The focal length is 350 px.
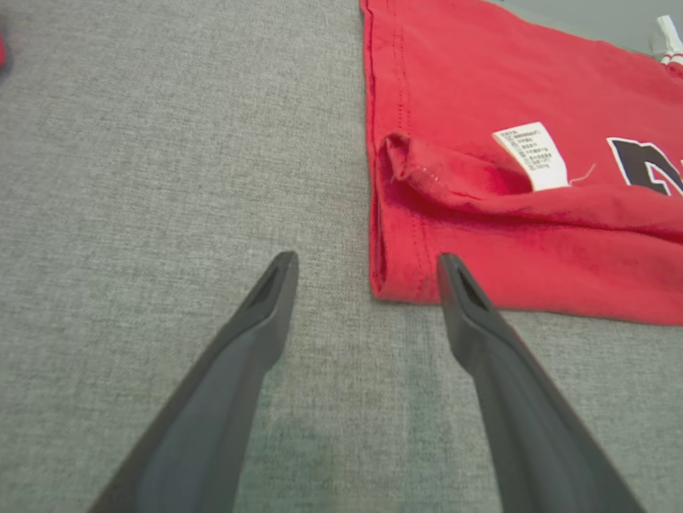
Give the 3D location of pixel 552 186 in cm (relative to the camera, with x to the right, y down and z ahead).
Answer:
(8.5, -2.8, 13.5)

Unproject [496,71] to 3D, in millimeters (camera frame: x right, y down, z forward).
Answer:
(93, -110, 198)

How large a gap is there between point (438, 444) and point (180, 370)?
83 millimetres

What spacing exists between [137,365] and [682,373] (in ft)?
0.684

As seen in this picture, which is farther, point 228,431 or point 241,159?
point 241,159

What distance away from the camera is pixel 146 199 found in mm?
123

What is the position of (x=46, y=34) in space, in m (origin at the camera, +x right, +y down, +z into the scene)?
(-0.130, -0.098, 0.146)

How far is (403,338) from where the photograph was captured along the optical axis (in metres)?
0.121

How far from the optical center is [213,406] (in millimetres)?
64

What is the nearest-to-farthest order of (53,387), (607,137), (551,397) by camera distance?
(551,397), (53,387), (607,137)

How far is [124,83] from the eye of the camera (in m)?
0.141

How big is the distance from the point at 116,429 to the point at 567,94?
0.896 ft

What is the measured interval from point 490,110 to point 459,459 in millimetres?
164

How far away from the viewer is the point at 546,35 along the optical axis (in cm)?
23.2

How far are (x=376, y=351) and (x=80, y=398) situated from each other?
88 mm

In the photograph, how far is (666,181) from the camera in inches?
7.20

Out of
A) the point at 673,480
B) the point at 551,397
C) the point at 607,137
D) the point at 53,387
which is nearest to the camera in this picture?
the point at 551,397

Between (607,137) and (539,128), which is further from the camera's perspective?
(607,137)

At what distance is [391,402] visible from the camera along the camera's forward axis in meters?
0.113

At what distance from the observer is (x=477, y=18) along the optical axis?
22.0 centimetres

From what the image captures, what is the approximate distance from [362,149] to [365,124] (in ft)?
0.050

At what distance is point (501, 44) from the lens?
214 millimetres

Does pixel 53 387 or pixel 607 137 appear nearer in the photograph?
pixel 53 387
